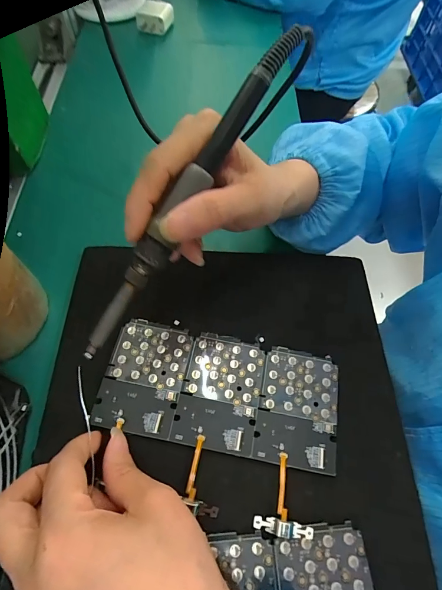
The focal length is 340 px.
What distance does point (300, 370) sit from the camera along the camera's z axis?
9.91 inches

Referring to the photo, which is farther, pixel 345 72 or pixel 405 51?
pixel 405 51

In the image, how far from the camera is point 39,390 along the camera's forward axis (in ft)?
0.813

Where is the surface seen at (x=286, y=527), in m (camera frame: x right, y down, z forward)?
(0.039, 0.138, 0.201)

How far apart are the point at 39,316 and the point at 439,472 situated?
0.303m

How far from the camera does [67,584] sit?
0.135 meters

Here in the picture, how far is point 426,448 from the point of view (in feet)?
0.759

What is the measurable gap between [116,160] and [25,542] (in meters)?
0.338

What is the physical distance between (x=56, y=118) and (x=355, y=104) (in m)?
0.720

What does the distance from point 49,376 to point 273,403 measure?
0.167 m

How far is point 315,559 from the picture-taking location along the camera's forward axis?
0.651ft

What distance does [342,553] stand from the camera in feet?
0.658

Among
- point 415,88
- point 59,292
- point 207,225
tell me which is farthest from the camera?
point 415,88

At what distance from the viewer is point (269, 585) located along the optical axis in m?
0.192

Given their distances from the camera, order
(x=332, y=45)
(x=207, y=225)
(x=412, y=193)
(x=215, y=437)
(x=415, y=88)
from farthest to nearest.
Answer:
(x=415, y=88), (x=332, y=45), (x=412, y=193), (x=215, y=437), (x=207, y=225)

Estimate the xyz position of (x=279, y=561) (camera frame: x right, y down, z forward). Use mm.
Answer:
(34, 155, 197)

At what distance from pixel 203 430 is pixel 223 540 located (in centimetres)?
6.3

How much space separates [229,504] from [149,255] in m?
0.161

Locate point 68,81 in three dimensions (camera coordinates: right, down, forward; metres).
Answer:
(-0.197, -0.275, 0.434)

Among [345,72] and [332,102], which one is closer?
[345,72]

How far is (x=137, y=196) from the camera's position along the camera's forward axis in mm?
179

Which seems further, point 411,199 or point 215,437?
point 411,199

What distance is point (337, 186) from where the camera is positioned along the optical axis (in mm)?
268
